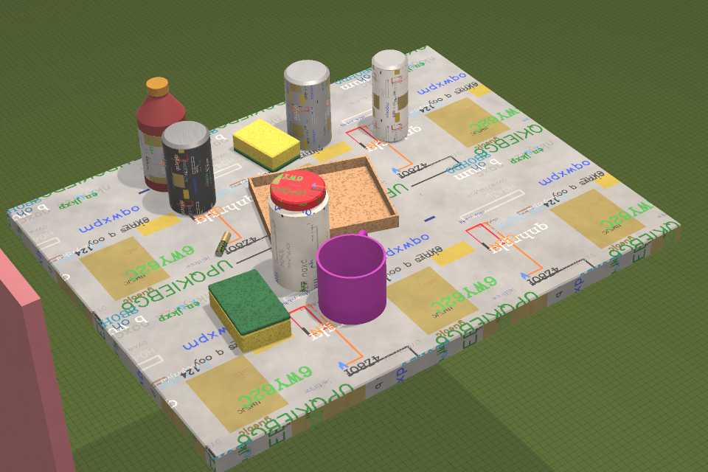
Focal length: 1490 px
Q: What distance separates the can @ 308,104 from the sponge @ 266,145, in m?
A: 0.09 meters.
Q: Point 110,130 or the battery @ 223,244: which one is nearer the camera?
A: The battery @ 223,244.
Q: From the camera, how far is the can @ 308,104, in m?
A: 2.15 meters.
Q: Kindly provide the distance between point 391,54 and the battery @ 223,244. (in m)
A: 0.39 meters.
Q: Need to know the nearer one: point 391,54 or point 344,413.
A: Point 391,54.
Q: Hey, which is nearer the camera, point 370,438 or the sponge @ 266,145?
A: The sponge @ 266,145.
